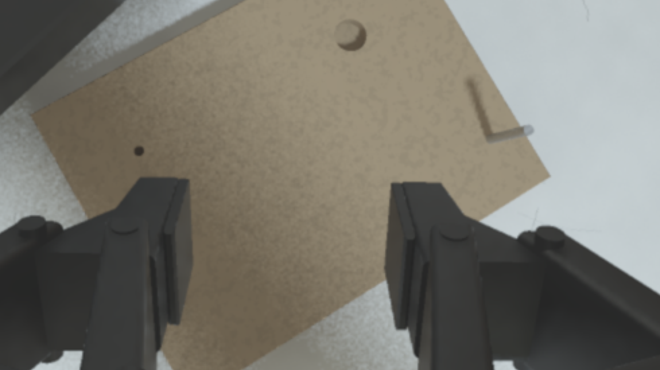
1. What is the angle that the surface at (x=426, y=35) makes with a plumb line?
roughly 90°
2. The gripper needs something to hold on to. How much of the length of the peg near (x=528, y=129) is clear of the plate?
roughly 3.7 centimeters
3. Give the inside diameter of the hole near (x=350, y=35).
roughly 1.4 centimeters
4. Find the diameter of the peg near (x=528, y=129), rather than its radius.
roughly 0.4 centimeters
